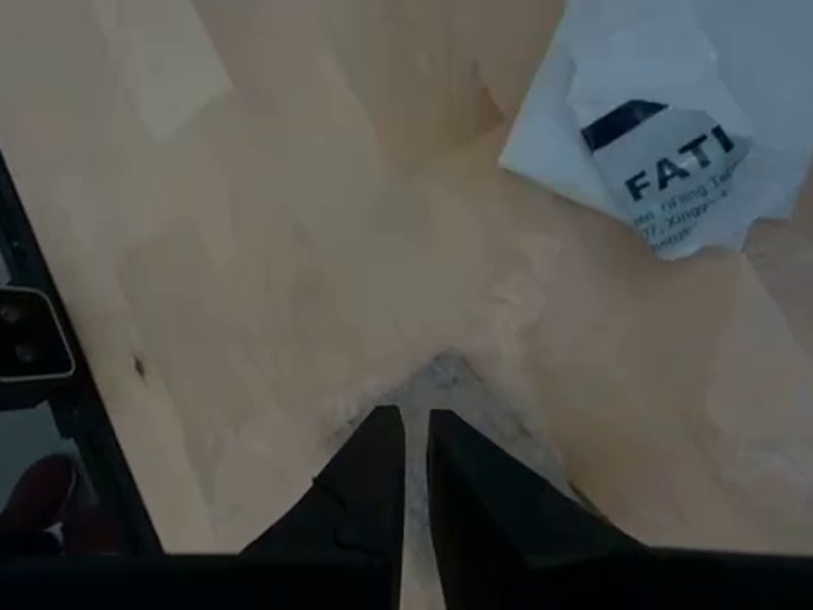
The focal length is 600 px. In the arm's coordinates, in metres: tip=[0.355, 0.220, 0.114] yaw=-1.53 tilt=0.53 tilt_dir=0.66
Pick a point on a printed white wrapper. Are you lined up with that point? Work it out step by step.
Printed white wrapper: at (684, 126)
Going straight down, the gripper lands at: (480, 403)
Gap right in the picture ≈ 0.068 m
Gap up in the picture ≈ 0.089 m
Picture right, in the arm's axes = (cos(yaw), sin(yaw)) = (cos(-1.53), sin(-1.53)) = (0.041, -0.999)
Picture up, in the arm's axes = (-sin(yaw), cos(yaw)) = (0.999, 0.041)
Move = gap right * picture right + gap up * picture up = 0.068 * (0.041, -0.999) + 0.089 * (0.999, 0.041) = (0.092, -0.064) m
Goal = tip + move = (0.355, 0.220) + (0.092, -0.064) = (0.447, 0.156) m
Length of the move = sqrt(0.092^2 + (-0.064)^2) = 0.112 m
Lined up (within 0.02 m)? 0.112 >= 0.02, so no
